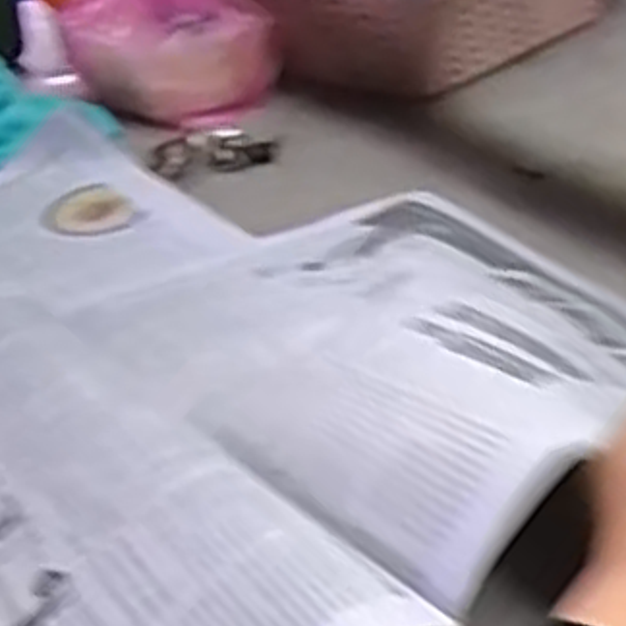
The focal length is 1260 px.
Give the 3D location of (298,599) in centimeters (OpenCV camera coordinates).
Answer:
(-0.6, 11.3, 48.6)

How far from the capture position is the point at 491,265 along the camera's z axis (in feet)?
2.432

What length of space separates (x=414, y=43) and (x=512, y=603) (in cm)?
67.8

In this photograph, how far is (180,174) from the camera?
981 millimetres

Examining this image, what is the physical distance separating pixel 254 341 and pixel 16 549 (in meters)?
0.193

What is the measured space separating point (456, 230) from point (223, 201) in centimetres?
21.4

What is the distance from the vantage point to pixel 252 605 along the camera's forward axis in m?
0.492

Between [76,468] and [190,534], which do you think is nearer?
[190,534]

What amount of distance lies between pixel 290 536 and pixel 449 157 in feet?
1.615

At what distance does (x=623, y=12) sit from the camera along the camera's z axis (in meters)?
1.266

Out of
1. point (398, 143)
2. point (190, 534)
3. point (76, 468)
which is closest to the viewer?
point (190, 534)

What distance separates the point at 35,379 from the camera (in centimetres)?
66.5

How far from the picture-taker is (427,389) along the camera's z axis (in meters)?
0.571

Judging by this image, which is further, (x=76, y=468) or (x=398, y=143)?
(x=398, y=143)

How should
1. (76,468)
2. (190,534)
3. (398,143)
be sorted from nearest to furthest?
(190,534)
(76,468)
(398,143)

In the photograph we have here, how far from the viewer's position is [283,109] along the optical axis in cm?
106.5

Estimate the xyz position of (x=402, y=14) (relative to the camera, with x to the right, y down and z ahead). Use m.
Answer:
(0.073, -0.243, 1.051)

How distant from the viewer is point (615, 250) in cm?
81.2

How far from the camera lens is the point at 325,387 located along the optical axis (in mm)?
618

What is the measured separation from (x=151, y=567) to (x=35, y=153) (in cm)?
53.2

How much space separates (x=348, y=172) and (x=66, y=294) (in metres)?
0.246

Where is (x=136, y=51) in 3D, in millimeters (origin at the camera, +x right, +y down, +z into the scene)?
(-147, -216, 1058)
